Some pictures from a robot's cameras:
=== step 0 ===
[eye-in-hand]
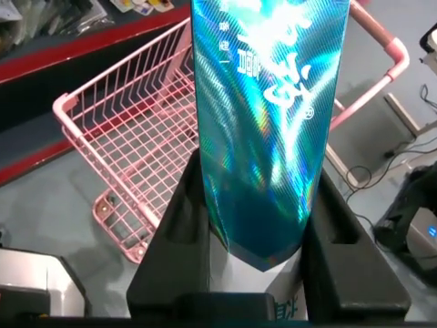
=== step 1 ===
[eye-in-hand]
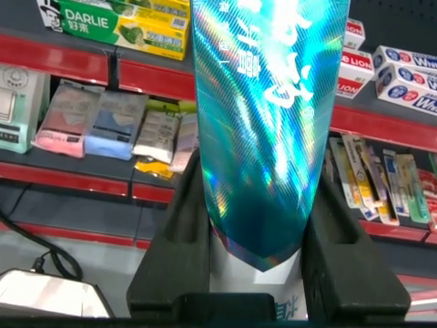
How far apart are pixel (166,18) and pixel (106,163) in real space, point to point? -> 49.2 centimetres
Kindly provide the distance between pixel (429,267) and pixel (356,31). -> 122.9 centimetres
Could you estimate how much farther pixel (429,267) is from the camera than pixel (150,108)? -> 37.9 centimetres
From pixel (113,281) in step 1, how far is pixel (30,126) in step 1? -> 66.4 centimetres
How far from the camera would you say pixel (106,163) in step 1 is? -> 79.0 centimetres
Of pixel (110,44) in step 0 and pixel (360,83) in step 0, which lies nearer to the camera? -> Pixel (110,44) in step 0
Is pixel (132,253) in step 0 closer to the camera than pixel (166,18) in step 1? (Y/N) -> N
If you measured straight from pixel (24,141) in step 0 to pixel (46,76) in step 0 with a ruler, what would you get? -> 33.8 centimetres
